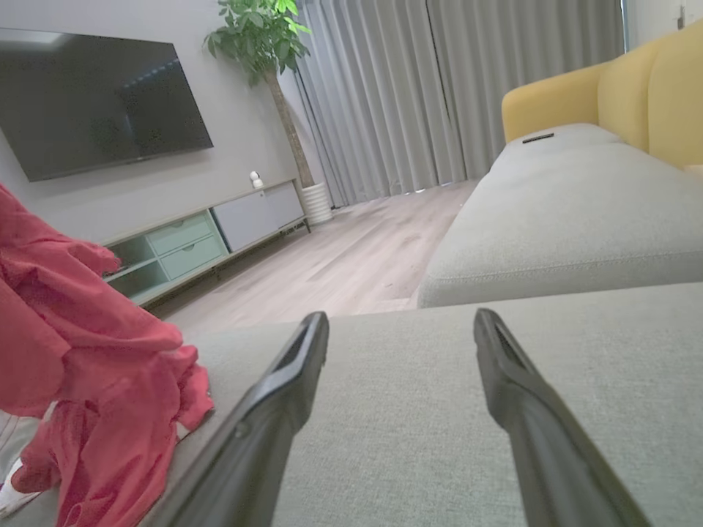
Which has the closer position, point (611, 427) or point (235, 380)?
point (611, 427)

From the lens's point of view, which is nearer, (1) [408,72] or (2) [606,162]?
(2) [606,162]

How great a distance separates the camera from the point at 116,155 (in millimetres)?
2305

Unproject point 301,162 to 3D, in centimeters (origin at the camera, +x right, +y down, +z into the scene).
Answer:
(-46.3, -95.6, 359.5)

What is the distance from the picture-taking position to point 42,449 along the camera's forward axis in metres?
0.308

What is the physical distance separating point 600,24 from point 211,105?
316.8 centimetres

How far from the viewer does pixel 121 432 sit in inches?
11.82

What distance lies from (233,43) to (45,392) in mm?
3552

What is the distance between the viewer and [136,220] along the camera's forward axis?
2431 millimetres

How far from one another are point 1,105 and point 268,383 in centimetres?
252.7

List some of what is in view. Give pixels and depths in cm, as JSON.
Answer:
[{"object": "garment", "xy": [36, 329], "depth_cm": 26.3}, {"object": "potted plant", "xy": [264, 44], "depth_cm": 320.7}]

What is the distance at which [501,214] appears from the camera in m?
0.747

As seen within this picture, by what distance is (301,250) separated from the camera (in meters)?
2.770

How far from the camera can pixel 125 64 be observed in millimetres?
2432

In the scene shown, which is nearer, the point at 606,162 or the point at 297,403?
the point at 297,403

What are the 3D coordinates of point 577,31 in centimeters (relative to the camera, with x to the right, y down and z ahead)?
(183.9, -190.5, 283.7)

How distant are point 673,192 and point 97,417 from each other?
0.876 meters

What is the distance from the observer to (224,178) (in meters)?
3.090
